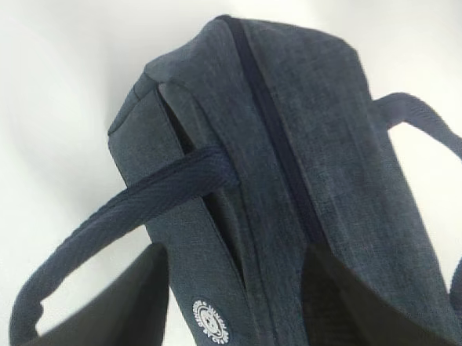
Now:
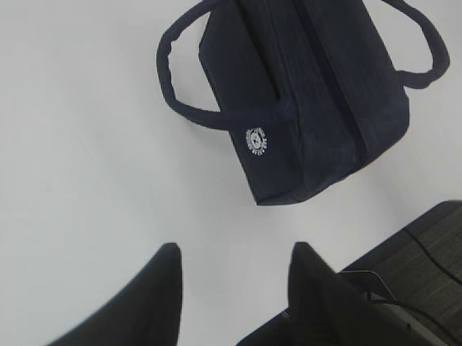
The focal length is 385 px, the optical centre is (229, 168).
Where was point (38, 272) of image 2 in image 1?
out of view
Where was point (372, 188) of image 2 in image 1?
hidden
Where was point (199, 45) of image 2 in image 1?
[118, 132]
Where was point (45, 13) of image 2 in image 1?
out of view
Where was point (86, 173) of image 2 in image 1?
out of view
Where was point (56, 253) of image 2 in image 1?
out of view
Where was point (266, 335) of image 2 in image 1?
out of view
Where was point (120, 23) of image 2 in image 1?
out of view
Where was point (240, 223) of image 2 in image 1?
out of view
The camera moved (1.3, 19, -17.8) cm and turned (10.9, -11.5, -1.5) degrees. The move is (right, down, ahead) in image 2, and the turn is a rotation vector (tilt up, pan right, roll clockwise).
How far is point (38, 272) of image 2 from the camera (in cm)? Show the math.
Match in image 1: out of view, so can't triangulate
Depth: about 45.0 cm
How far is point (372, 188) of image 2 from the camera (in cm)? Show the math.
Match in image 1: hidden, so can't triangulate
Depth: about 50.4 cm
